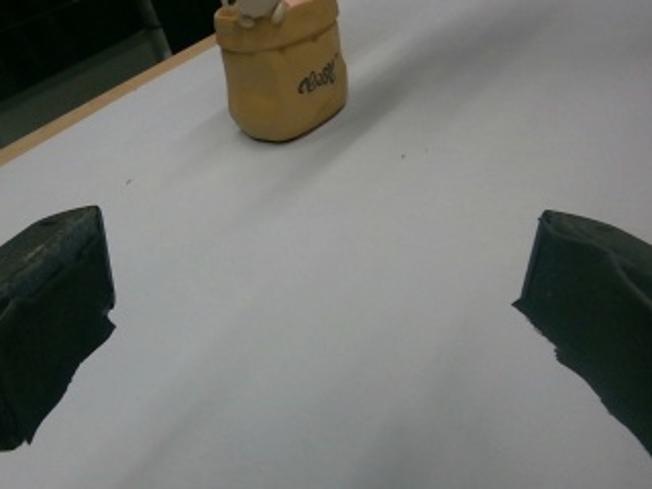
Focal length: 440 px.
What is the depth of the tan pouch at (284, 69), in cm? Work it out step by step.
True size ≈ 7.5 cm
Opposite edges: (228, 77), (343, 62)
Apparent size = √((343 − 228)² + (77 − 62)²) = 116 px
Distance from the camera = focal length × true size / apparent size = 440 × 7.5 / 116 = 28.4 cm
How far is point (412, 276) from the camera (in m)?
0.184
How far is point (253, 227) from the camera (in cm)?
23.2
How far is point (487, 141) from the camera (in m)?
0.244
